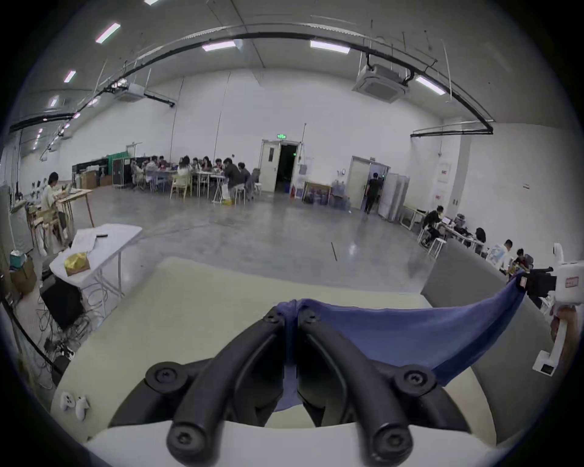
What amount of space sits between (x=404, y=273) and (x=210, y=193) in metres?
5.432

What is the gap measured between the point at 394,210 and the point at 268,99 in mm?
6474

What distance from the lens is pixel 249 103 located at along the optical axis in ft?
17.746

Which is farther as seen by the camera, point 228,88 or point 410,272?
point 228,88

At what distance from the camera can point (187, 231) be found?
8.353 ft

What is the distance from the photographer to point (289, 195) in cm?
706.0

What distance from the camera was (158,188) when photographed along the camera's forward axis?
4.589m

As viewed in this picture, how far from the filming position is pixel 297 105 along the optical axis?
17.827 feet

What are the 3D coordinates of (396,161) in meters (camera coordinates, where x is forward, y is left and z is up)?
(6.029, -4.411, 3.092)

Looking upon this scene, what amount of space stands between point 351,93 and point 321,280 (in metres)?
7.154

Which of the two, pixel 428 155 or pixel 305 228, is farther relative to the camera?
pixel 428 155

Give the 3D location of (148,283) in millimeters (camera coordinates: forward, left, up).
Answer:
(753, 833, -288)

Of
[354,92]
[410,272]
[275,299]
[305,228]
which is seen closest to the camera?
[275,299]

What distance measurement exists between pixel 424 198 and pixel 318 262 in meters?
7.412

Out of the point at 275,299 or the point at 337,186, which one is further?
the point at 337,186

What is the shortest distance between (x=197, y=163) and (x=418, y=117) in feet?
30.874

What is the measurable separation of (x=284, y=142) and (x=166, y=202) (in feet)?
15.324

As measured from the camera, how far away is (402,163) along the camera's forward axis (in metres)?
6.030

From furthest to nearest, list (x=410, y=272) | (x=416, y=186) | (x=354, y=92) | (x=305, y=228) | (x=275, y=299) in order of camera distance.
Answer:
(x=416, y=186), (x=354, y=92), (x=305, y=228), (x=410, y=272), (x=275, y=299)

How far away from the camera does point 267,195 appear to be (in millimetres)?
6190

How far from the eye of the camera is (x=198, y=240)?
233.5 cm

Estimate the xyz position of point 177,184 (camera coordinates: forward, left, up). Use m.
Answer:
(4.024, 3.214, 1.400)

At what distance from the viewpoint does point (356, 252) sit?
9.659 feet
